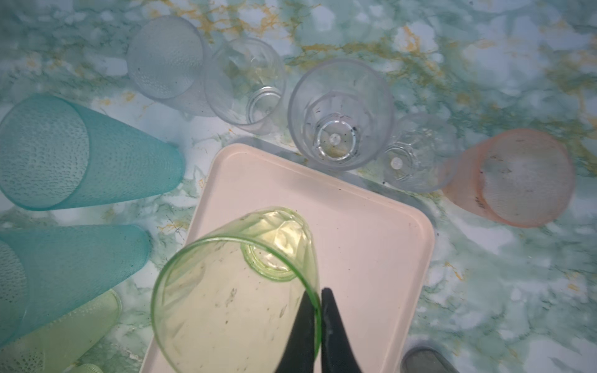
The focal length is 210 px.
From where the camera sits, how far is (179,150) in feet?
0.87

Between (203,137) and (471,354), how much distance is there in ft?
1.30

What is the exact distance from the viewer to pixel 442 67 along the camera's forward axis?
249 millimetres

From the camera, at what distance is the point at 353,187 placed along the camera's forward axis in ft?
0.79

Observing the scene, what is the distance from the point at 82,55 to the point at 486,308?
0.58m

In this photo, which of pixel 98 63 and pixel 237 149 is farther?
pixel 98 63

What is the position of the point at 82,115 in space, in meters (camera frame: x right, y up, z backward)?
(-0.169, 0.044, -0.152)

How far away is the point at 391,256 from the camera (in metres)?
0.24

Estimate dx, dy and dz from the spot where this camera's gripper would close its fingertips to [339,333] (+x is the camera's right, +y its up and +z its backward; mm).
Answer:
(9, 4, 27)

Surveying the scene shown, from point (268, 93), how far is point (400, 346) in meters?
0.31

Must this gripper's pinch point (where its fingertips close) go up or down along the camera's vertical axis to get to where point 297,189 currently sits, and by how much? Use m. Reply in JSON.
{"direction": "up", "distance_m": 0.041}

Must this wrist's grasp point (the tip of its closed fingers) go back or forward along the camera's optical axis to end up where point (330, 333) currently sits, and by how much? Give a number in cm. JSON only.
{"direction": "back", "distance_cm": 2.8}

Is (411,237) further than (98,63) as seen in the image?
No

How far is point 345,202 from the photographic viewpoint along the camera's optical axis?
24.7 cm

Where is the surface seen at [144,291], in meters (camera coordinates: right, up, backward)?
(-0.214, -0.130, -0.261)

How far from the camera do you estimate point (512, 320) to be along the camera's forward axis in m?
0.23

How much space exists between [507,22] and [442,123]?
0.14 metres

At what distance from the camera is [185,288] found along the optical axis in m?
0.11

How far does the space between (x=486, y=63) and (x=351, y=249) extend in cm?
25.9

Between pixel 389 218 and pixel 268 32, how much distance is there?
0.26 m

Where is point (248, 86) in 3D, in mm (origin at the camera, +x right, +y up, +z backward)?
(-83, 111, -260)

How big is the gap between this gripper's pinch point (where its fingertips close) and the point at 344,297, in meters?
0.17

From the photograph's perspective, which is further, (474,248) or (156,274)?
(156,274)

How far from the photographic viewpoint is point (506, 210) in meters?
0.17

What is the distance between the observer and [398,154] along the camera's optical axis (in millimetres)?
248
